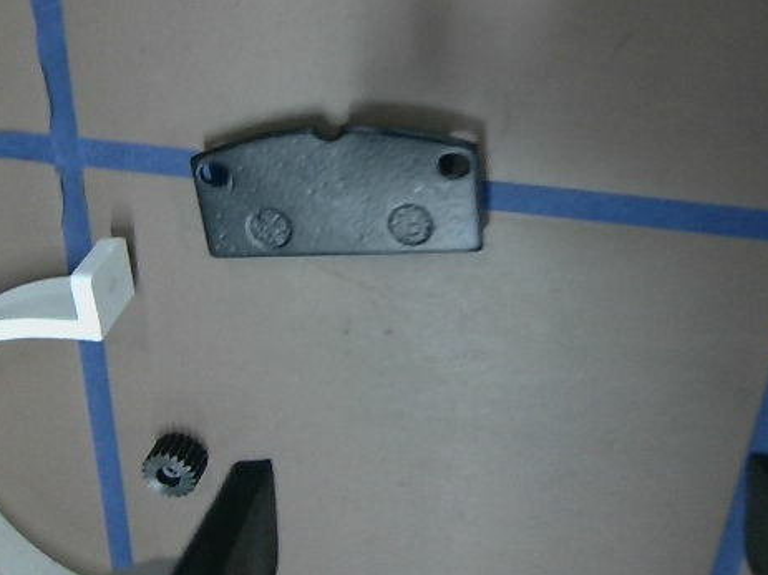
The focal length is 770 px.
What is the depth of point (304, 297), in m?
0.258
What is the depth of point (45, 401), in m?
0.291
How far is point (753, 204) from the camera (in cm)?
22.7
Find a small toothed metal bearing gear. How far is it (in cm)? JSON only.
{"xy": [173, 468], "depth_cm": 28.5}
